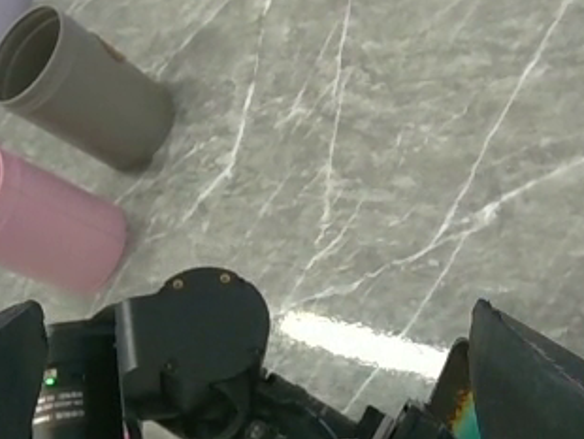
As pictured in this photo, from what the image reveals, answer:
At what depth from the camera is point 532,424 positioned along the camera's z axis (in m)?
0.110

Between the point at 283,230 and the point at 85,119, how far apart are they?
22.8 centimetres

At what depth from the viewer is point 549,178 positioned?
53.7cm

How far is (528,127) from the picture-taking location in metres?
0.561

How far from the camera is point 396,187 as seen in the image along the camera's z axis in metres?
0.604

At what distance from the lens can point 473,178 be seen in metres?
0.569

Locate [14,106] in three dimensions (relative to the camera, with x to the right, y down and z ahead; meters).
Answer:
(-0.257, -0.105, 0.680)

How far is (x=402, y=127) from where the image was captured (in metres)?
0.623

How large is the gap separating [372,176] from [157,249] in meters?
0.235

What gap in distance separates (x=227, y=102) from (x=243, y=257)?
174mm

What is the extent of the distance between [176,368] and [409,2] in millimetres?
460

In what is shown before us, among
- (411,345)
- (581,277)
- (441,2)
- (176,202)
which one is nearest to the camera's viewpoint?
(581,277)

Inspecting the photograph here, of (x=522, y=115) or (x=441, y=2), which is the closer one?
(x=522, y=115)

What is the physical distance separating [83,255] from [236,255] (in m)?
0.159

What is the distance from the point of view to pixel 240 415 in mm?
355

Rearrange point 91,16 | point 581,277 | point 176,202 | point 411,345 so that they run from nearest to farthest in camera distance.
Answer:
1. point 581,277
2. point 411,345
3. point 176,202
4. point 91,16

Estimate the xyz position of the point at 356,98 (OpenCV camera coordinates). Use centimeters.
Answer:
(5.7, -10.7, 65.9)

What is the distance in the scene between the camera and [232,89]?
748mm

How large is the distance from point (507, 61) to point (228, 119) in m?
0.277

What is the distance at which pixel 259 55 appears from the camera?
74.8cm

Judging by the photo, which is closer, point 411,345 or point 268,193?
point 411,345

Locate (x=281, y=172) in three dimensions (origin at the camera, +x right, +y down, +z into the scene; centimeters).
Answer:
(-1.0, -4.3, 67.6)

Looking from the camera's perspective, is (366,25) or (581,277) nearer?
(581,277)
